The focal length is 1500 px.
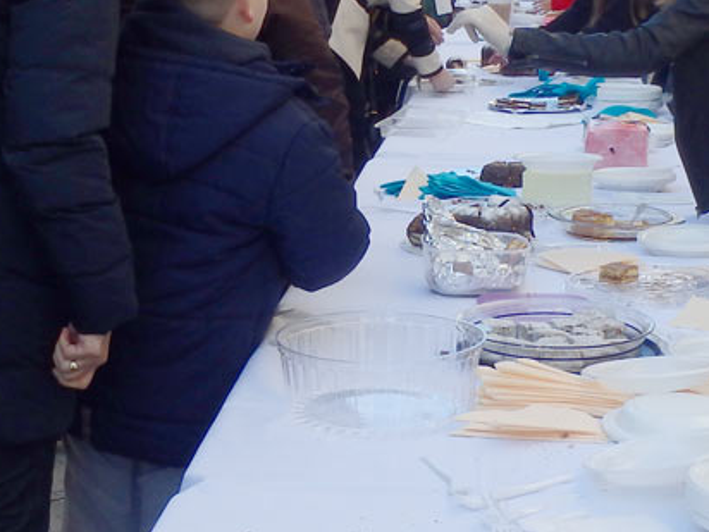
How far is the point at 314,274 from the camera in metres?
2.28

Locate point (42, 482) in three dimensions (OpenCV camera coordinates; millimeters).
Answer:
(-487, 340, 2428)

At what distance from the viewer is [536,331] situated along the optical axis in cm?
218

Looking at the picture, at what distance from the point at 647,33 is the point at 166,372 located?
142 centimetres

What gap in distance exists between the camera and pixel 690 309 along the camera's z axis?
2.37 metres

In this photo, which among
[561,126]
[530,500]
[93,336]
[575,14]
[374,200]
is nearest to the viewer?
[530,500]

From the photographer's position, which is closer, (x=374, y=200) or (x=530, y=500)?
(x=530, y=500)

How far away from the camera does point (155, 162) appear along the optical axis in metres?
2.25

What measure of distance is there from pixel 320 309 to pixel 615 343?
1.77 ft

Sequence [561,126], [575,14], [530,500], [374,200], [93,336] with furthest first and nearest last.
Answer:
[575,14], [561,126], [374,200], [93,336], [530,500]

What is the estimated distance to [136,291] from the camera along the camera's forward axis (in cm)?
227

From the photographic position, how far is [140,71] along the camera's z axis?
228 cm

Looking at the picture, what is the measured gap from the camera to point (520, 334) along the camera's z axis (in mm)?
2176

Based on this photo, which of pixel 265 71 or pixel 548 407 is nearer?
pixel 548 407

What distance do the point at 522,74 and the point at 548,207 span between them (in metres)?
2.54

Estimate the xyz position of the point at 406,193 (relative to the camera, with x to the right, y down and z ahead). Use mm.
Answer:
(119, -162, 3357)

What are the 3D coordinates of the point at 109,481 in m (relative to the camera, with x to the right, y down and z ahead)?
(-0.39, 0.34, 2.44)

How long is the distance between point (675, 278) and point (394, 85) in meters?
2.89

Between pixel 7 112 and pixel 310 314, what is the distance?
0.57m

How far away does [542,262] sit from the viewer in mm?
2736

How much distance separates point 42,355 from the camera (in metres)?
2.27

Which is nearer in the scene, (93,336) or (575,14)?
(93,336)

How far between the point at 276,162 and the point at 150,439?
466 millimetres
